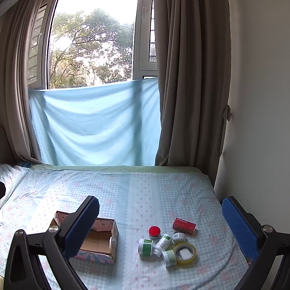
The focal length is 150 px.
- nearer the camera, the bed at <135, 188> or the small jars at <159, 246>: small jars
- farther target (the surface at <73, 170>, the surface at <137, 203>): surface at <73, 170>
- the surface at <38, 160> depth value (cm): 124
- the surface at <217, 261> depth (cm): 39
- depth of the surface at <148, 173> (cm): 98
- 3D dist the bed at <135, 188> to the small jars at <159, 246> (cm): 42
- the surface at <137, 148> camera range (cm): 126
